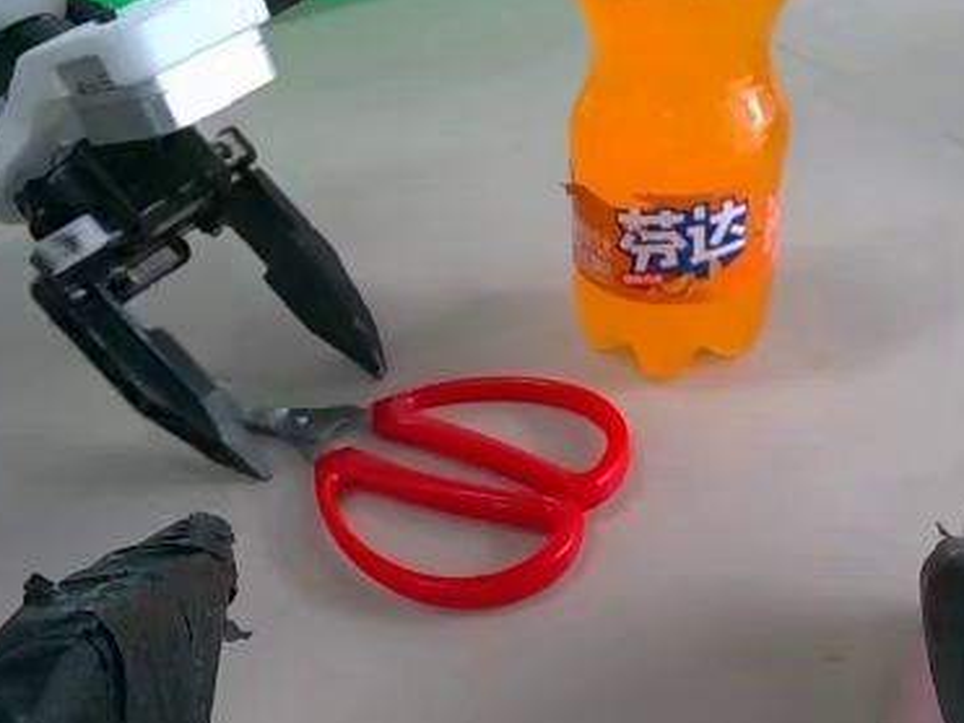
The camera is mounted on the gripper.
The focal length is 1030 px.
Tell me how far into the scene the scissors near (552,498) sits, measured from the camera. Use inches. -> ~10.9 inches
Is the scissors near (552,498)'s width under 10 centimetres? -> yep
